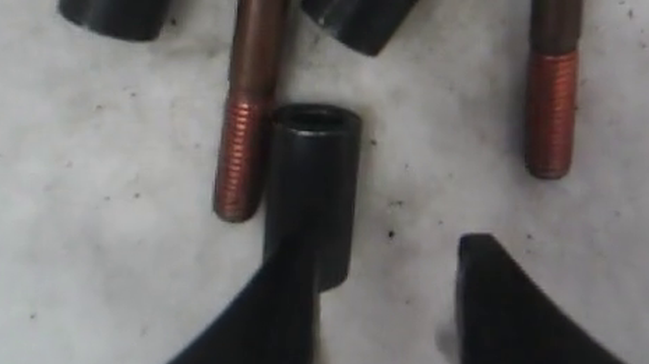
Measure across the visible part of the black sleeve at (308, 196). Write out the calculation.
Actual size ≈ 1.7 cm
Edge pixels: (265, 193), (355, 201)
Size in pixels = √((355 − 265)² + (201 − 193)²) = 90 px
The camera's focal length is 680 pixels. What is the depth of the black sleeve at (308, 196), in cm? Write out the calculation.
Depth = focal length × actual size ÷ size in pixels = 680 × 1.7 ÷ 90 = 12.8 cm
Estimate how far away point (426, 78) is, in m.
0.138
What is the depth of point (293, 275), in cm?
9.8
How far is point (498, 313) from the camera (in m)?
0.090
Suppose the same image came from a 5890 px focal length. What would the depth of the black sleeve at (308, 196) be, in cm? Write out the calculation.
Depth = focal length × actual size ÷ size in pixels = 5890 × 1.7 ÷ 90 = 111.3 cm
